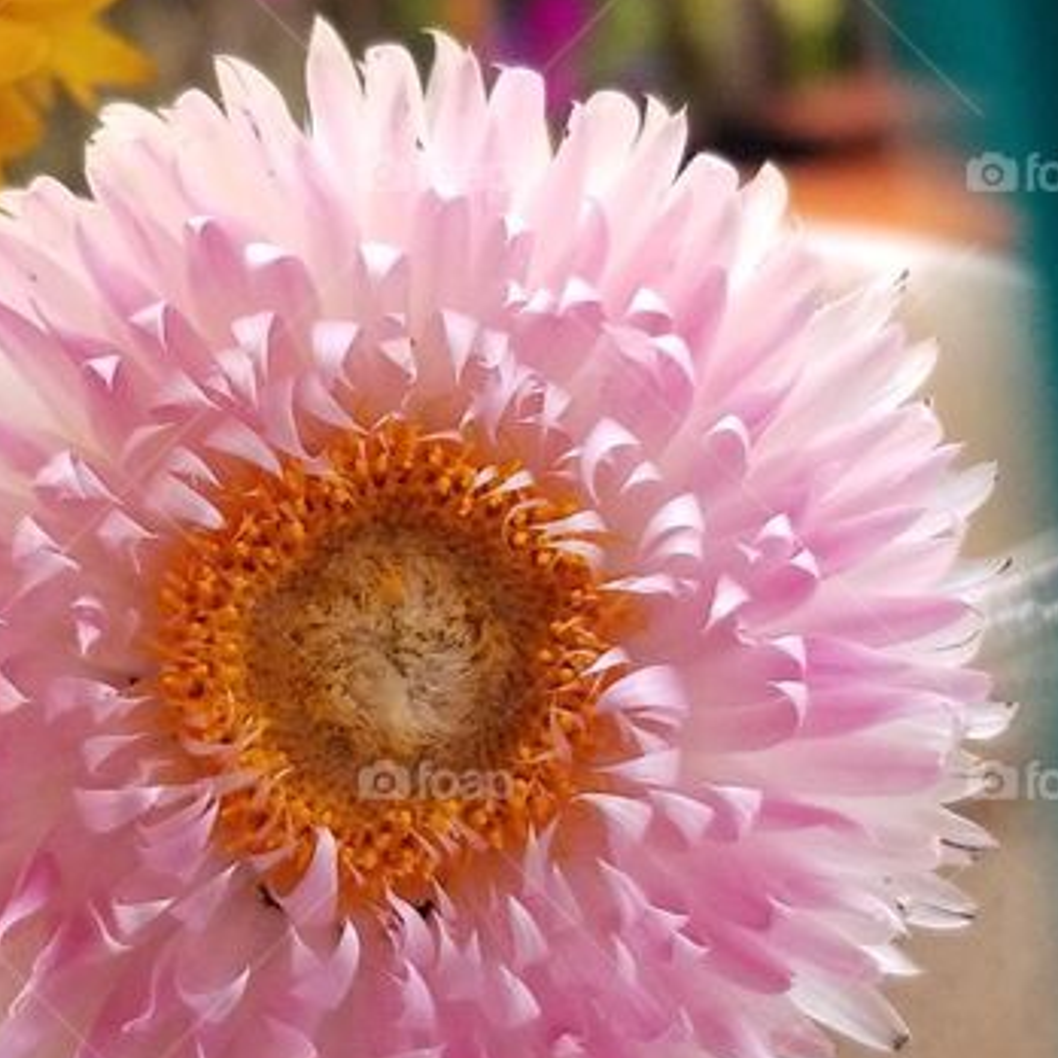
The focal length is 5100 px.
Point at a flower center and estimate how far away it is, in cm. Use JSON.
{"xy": [387, 658], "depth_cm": 23.7}
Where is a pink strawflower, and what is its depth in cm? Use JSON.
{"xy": [375, 673], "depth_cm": 23.7}
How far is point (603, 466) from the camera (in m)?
0.24
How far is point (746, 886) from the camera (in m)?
0.24
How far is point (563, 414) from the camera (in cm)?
23.6
